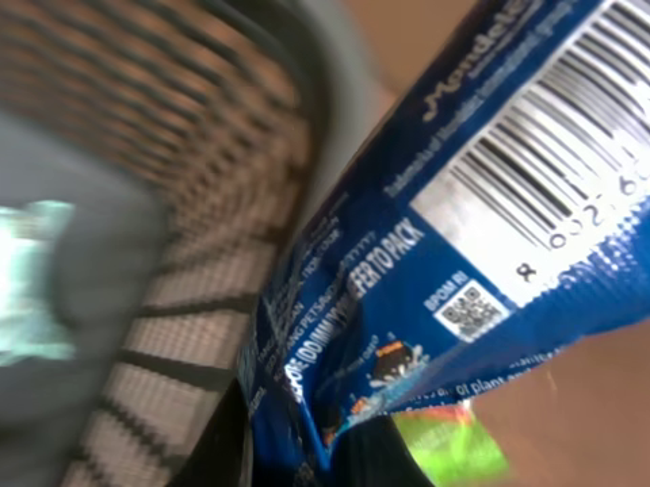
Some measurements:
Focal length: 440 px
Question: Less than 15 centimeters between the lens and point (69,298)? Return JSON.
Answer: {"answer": false}

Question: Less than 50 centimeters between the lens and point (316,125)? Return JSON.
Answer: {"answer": true}

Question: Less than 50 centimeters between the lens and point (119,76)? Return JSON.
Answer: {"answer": true}

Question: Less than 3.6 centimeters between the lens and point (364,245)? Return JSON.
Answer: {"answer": false}

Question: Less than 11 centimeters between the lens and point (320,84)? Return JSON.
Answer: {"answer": false}

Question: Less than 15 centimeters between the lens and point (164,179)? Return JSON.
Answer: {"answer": false}

